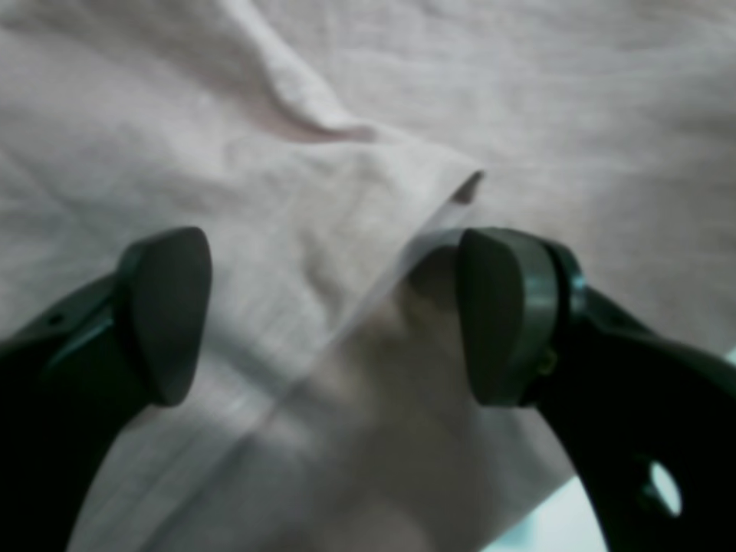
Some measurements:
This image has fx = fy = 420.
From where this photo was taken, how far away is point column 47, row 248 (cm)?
13.8
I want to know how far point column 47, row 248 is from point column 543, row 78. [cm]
18.0
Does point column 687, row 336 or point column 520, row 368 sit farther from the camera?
point column 687, row 336
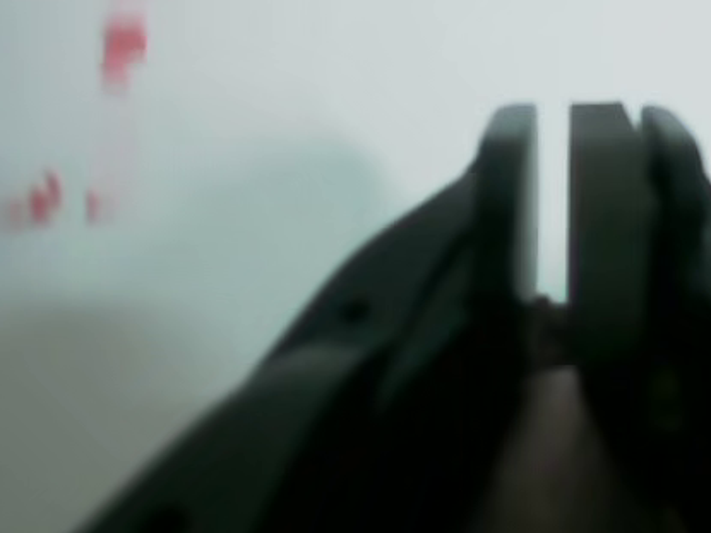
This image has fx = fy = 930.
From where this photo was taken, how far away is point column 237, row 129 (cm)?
19.3
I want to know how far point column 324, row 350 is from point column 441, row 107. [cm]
10.6
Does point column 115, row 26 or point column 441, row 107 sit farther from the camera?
point column 115, row 26
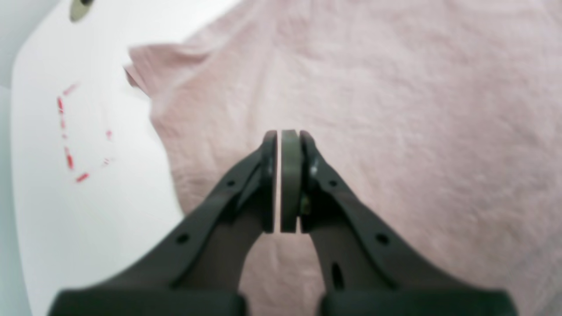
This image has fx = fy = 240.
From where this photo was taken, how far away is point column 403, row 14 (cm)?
20.7
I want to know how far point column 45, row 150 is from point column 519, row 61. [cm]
58.0
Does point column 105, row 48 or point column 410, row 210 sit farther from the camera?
point column 105, row 48
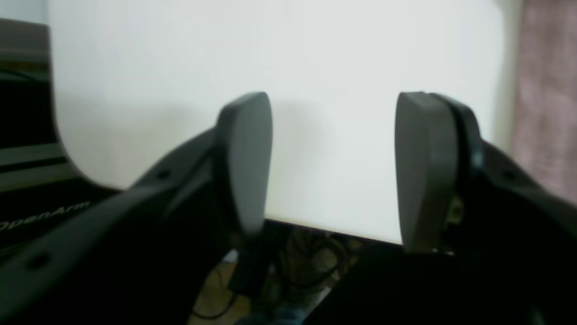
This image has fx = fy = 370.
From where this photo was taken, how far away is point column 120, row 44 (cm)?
25.4
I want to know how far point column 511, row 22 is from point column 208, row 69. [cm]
15.6
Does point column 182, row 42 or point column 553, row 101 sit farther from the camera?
point column 182, row 42
